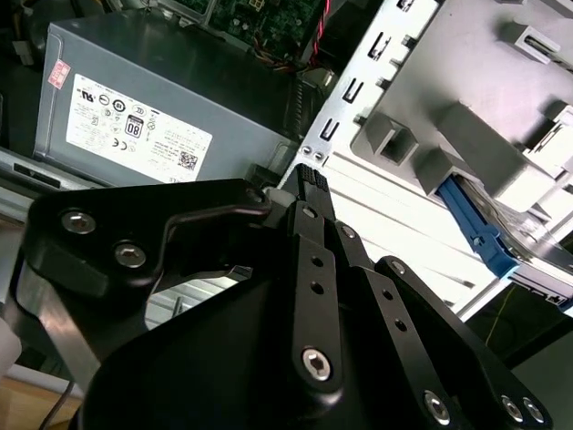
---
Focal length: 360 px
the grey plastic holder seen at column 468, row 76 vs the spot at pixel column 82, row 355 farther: the grey plastic holder seen at column 468, row 76
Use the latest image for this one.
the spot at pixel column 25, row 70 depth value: 32 cm
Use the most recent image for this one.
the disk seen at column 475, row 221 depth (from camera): 28 cm
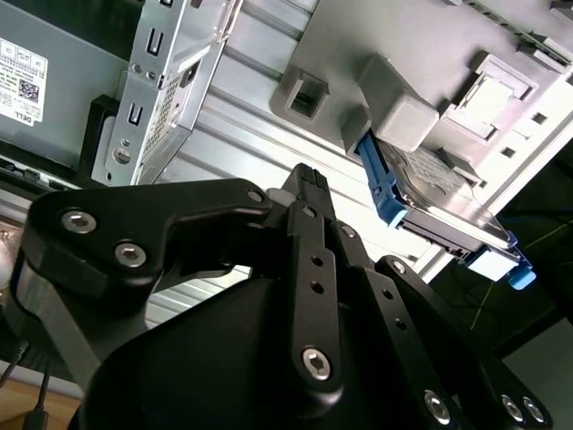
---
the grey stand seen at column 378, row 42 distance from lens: 31 cm
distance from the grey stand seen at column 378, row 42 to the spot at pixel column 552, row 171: 123 cm
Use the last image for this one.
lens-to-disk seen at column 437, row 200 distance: 24 cm
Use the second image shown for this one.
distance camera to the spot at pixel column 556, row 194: 127 cm
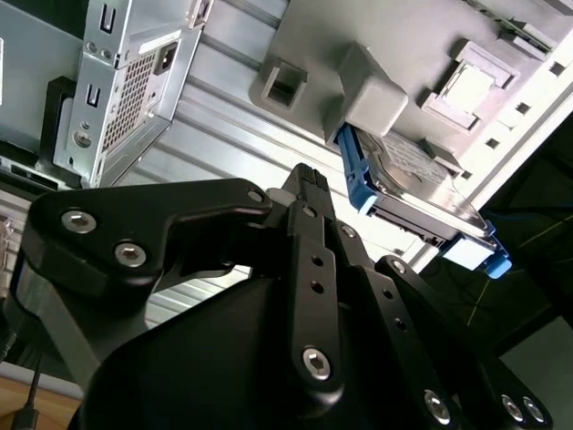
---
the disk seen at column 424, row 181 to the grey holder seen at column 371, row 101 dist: 9 cm
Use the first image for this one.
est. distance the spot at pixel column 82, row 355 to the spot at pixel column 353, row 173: 35 cm
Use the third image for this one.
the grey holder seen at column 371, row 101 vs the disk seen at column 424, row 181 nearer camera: the grey holder
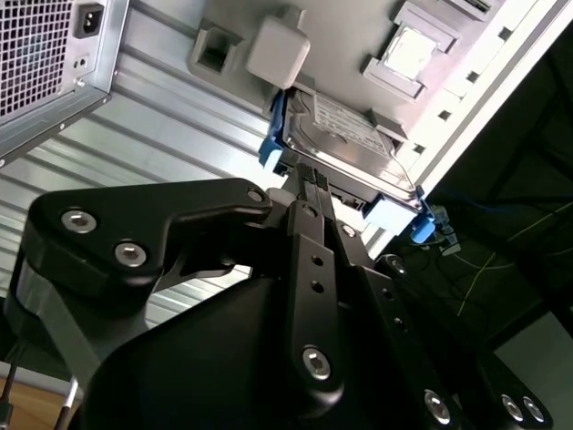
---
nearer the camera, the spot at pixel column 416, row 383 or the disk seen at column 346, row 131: the spot at pixel column 416, row 383
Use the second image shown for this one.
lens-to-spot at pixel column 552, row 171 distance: 122 cm
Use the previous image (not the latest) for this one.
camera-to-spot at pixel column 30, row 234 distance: 7 cm
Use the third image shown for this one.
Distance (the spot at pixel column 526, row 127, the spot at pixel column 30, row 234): 41 cm
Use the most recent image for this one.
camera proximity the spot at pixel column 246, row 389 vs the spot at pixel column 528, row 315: the spot at pixel column 246, row 389
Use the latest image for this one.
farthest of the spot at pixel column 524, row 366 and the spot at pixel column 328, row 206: the spot at pixel column 524, row 366
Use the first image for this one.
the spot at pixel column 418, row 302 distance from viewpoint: 11 cm
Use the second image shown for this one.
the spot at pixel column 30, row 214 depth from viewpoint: 7 cm
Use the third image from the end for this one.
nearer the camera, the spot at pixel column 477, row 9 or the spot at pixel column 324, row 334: the spot at pixel column 324, row 334
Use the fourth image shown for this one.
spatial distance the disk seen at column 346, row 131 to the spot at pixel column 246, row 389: 23 cm
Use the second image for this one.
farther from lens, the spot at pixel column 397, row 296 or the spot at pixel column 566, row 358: the spot at pixel column 566, row 358
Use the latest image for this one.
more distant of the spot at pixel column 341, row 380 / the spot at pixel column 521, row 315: the spot at pixel column 521, row 315
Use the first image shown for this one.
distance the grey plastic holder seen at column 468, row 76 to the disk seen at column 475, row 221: 14 cm
